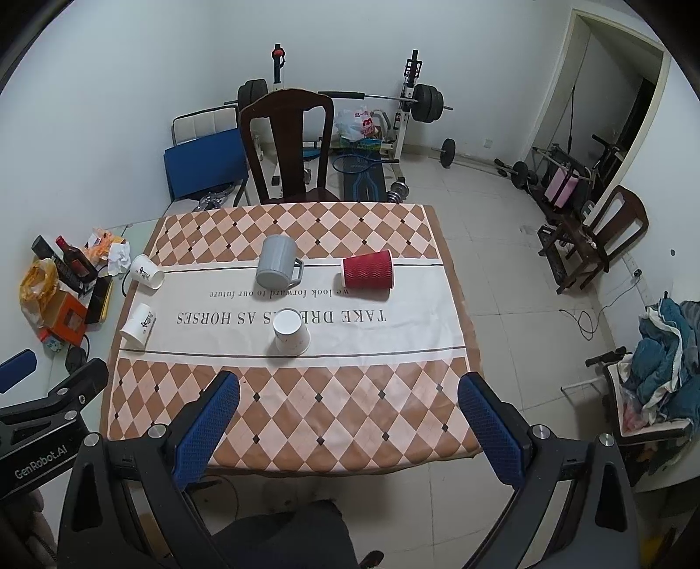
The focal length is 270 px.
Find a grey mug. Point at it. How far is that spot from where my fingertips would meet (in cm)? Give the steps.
Where the fingertips would meet: pixel (350, 371), depth ≈ 12.9 cm
Grey mug: pixel (276, 261), depth ≈ 55.8 cm
Ahead = object depth - fingertip depth = 55.8 - 12.9 = 42.9 cm
Right of the fingertips ≈ -15.3 cm
Down from the fingertips ≈ -11.1 cm
Total distance = √(ahead² + right² + down²) = √(42.9² + (-15.3)² + (-11.1)²) = 46.9 cm
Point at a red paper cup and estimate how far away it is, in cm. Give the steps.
Location: (367, 270)
Edges: (340, 273), (393, 270)
Size in the image = √((393 - 340)² + (273 - 270)²) = 53 px
Actual size ≈ 11.2 cm
Depth = focal length · actual size / size in the image = 270 · 11.2 / 53 = 57.1 cm
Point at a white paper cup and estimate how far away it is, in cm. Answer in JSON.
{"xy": [291, 331], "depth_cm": 46.6}
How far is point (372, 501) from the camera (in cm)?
91.2
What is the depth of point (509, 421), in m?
0.076
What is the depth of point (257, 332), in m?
0.553
